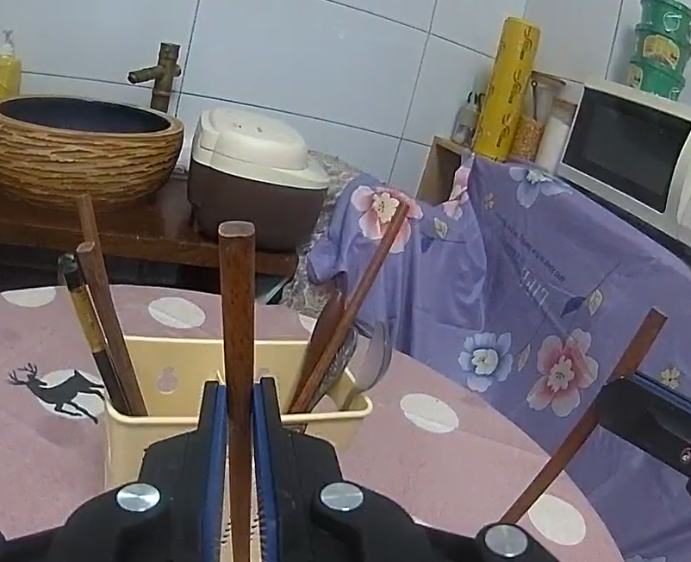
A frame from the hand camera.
Is the separation between the spot at (x=168, y=394) and the camera under 17 centimeters? Return a boolean.
Answer:
false
Which one is deeper in the image, the spot at (x=94, y=531) or the spot at (x=283, y=246)?
Answer:
Of the two, the spot at (x=283, y=246) and the spot at (x=94, y=531), the farther is the spot at (x=283, y=246).
Which is farther from the spot the photo was taken from, the spot at (x=270, y=255) or the spot at (x=348, y=68)?
Answer:
Checking the spot at (x=270, y=255) against the spot at (x=348, y=68), the farther from the camera turns out to be the spot at (x=348, y=68).
I'd like to know how much farther the spot at (x=386, y=129) is than the spot at (x=8, y=406) from where the camera is.
Answer:
The depth of the spot at (x=386, y=129) minus the depth of the spot at (x=8, y=406) comes out to 98.3 centimeters.
